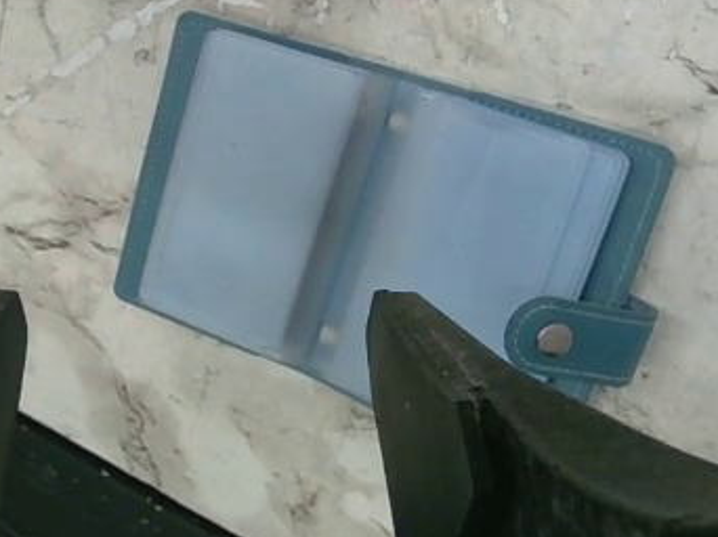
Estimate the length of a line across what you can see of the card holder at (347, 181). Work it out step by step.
True size ~ 16.2 cm
Edges: (144, 167), (651, 311)
Apparent size = sqrt((651 - 144)**2 + (311 - 167)**2) = 527 px
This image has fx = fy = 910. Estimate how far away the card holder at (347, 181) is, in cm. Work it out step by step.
Depth = focal length * true size / apparent size = 910 * 16.2 / 527 = 28.0 cm
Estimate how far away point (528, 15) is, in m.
0.267
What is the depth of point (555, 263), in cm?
25.4
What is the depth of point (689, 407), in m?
0.254
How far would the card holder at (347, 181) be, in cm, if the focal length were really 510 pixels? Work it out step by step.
Depth = focal length * true size / apparent size = 510 * 16.2 / 527 = 15.7 cm
